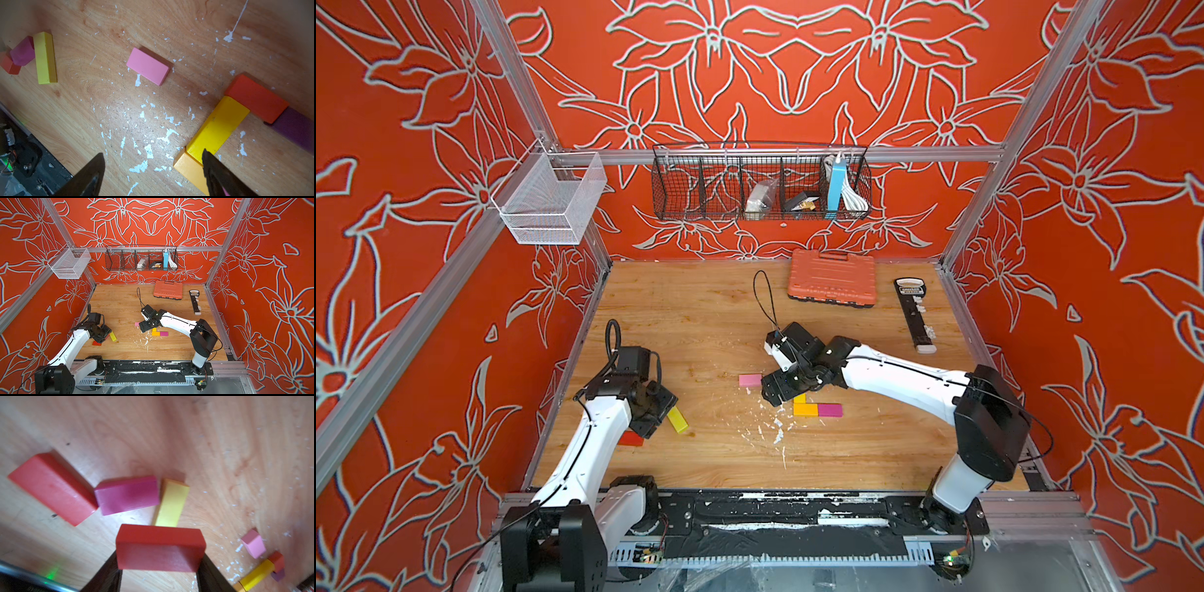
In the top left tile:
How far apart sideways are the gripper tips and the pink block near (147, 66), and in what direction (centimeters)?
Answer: Just about 1.1 cm left.
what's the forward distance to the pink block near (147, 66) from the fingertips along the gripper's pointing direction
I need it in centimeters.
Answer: Roughly 9.9 cm.
